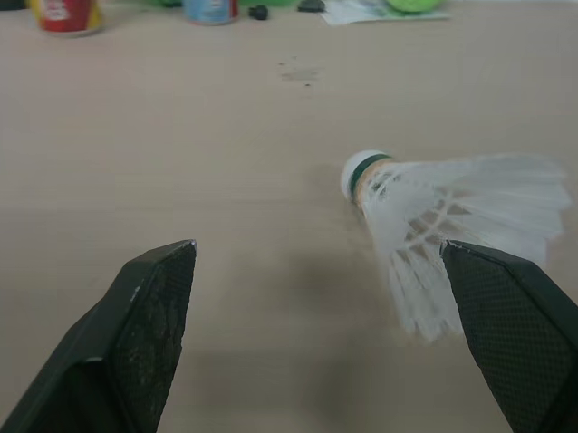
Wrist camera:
The camera depth at the white feather shuttlecock @ (442, 216) is 138 millimetres.
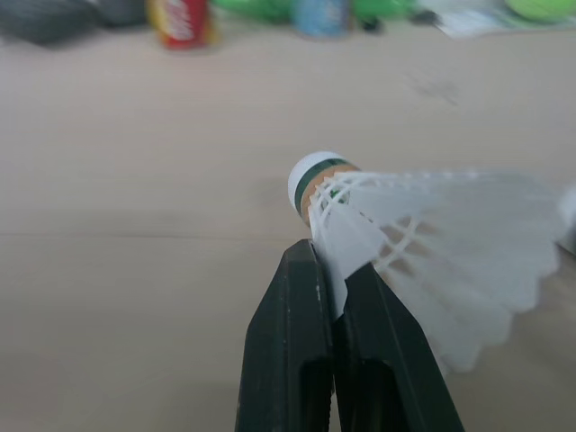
The camera depth at the surface at (249, 337) is 63 millimetres.
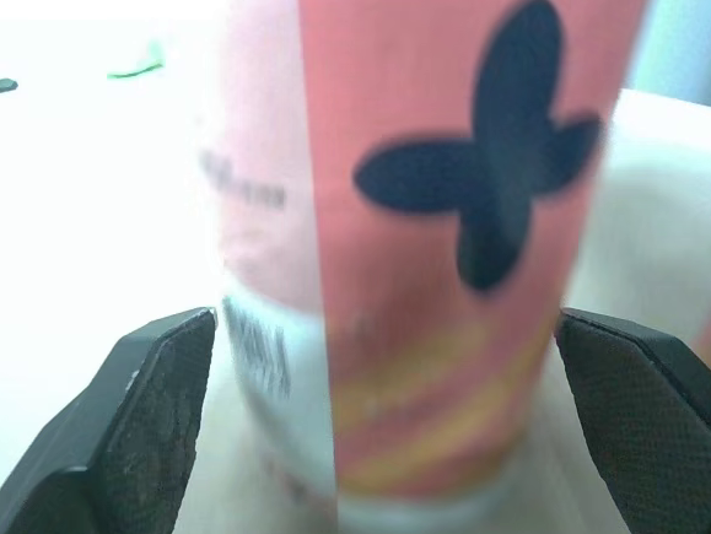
The camera depth at the tube @ (418, 251) is 61 millimetres.
